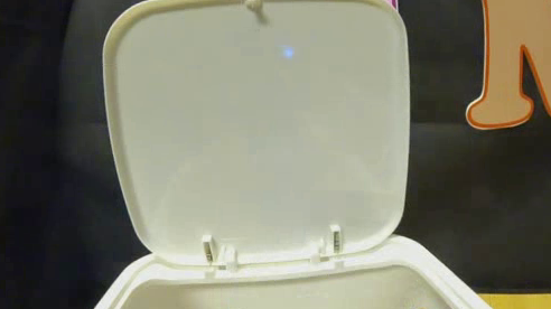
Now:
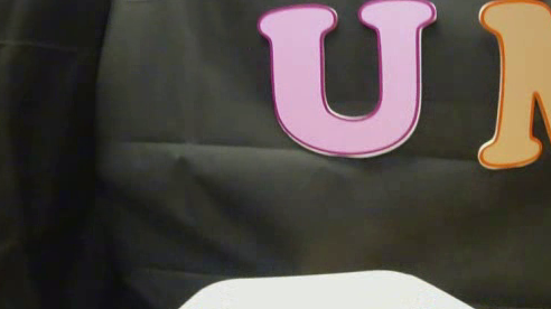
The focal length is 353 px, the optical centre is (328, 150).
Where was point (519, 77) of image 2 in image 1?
[503, 30]
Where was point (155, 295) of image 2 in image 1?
hidden
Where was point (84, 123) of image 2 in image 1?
[47, 104]
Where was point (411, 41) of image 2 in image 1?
out of view
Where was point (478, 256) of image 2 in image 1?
[472, 232]
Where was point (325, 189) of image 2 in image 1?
hidden
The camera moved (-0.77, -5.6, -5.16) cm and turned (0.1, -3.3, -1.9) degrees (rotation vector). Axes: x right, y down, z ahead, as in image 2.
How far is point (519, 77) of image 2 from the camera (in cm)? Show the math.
In image 1: (503, 30)
Lens distortion: too large to triangulate
Depth by eye ≈ 47.8 cm
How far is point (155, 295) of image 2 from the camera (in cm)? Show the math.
In image 1: hidden, so can't triangulate
Depth by eye ≈ 75.3 cm
